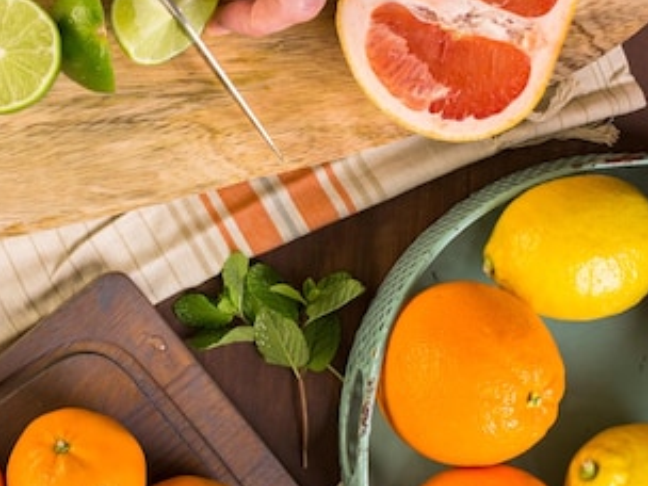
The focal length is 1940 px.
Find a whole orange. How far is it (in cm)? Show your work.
Location: (470, 374)
Opposite edges: (412, 299), (527, 448)
Span in pixels = √((527 - 412)² + (448 - 299)²) = 188 px
Real span ≈ 7.5 cm
Distance = focal length · real span / span in pixels = 1940 · 7.5 / 188 = 77.4 cm
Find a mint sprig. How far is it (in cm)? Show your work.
Location: (273, 320)
Opposite edges: (186, 293), (339, 346)
Span in pixels = √((339 - 186)² + (346 - 293)²) = 162 px
Real span ≈ 7.2 cm
Distance = focal length · real span / span in pixels = 1940 · 7.2 / 162 = 86.2 cm
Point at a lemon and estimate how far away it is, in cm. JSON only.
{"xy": [578, 246], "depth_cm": 78.4}
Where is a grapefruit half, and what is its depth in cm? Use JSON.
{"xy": [457, 11], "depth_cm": 81.6}
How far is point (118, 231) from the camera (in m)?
0.88
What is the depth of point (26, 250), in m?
0.87
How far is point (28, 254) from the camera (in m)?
0.87
